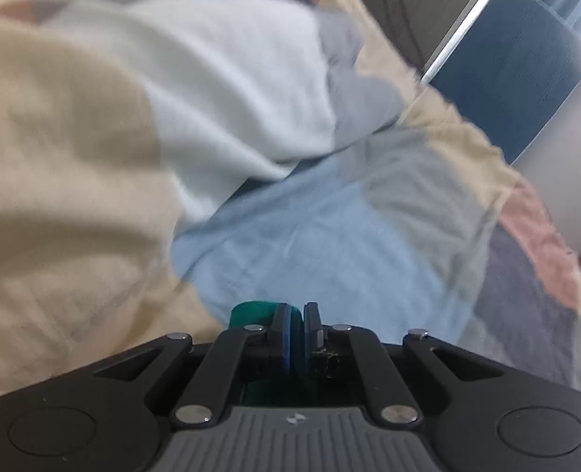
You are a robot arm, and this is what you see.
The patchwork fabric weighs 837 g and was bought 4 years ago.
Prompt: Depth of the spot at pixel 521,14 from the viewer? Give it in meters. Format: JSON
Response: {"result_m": 0.675}

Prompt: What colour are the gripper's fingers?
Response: Black.

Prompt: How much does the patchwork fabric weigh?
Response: 837 g.

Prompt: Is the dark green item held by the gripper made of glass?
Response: No, it looks like fabric.

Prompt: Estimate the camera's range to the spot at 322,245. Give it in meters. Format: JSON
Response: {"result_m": 0.250}

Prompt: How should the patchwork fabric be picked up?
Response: Pinch a fold and lift gently.

